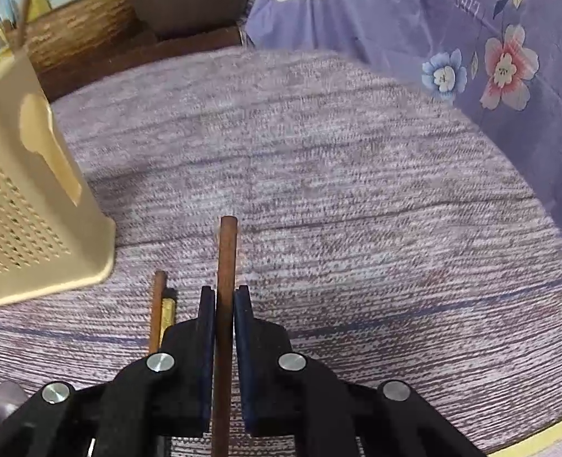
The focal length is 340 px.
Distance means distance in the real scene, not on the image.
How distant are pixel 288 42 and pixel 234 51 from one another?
18.3 centimetres

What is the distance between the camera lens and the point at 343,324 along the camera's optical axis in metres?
0.179

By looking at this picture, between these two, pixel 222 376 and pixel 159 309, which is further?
pixel 159 309

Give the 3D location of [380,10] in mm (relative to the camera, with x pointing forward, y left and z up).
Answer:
(578, -226, 440)

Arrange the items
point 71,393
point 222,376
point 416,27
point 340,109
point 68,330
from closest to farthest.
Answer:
point 71,393, point 222,376, point 68,330, point 340,109, point 416,27

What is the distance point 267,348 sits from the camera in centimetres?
8.9

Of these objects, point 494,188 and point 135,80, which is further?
point 135,80

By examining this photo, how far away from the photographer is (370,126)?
0.957ft

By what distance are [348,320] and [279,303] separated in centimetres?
4.1

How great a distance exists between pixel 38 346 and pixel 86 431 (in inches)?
6.85

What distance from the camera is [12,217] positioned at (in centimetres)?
15.2

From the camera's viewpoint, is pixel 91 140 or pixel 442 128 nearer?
pixel 442 128

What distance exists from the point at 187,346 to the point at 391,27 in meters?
0.742

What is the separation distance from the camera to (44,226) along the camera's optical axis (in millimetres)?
165

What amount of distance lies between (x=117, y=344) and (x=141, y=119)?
10.71 inches

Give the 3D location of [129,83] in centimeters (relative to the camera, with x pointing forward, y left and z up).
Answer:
(44.3, 22.4, 22.2)

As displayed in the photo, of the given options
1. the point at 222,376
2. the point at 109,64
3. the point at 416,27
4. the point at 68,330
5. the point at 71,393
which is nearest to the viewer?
the point at 71,393

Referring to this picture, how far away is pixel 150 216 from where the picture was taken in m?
0.251

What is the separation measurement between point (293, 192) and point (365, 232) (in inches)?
2.46

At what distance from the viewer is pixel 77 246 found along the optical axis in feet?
0.619

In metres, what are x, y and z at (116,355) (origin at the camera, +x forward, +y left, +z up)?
(0.178, 0.097, -0.079)

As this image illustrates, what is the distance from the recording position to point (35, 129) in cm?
14.5

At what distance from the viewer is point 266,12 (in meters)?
0.571
